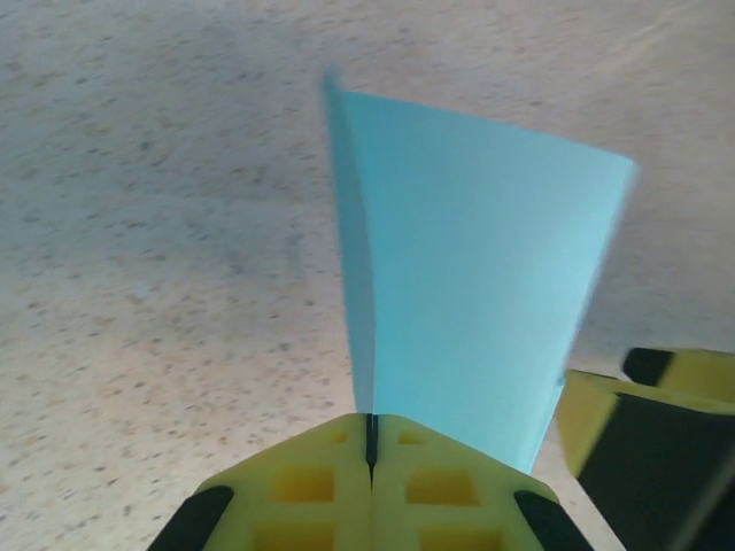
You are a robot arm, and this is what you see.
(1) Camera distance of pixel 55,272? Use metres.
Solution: 0.192
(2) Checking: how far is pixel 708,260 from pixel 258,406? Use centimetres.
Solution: 38.2
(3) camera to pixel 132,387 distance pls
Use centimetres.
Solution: 19.9
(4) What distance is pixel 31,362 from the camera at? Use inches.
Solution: 7.3
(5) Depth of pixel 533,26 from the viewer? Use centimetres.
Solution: 32.2
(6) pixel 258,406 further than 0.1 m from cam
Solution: yes
